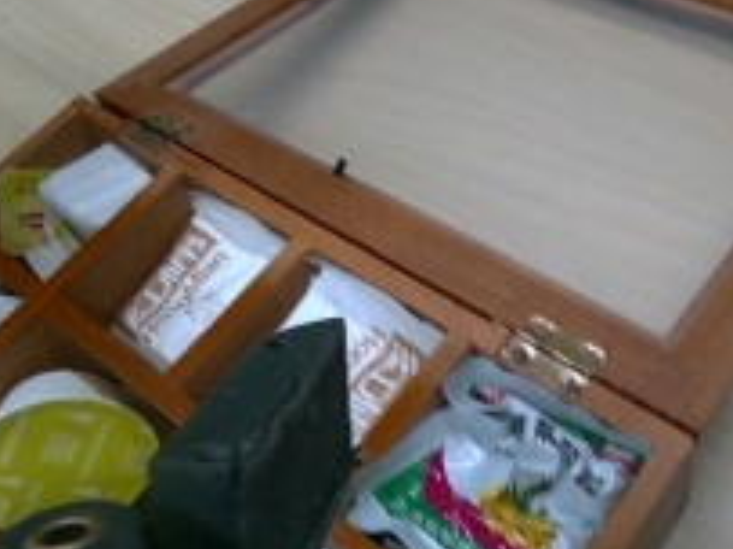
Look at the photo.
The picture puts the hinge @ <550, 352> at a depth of 0.199 m.
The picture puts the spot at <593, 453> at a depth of 0.189 m.
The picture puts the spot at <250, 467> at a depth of 0.070 m.
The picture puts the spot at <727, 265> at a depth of 0.210 m.
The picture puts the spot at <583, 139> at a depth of 0.301 m.
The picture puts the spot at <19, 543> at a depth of 0.068 m.
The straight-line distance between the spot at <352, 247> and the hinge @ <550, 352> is 0.071 m.
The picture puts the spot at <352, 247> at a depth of 0.239 m.
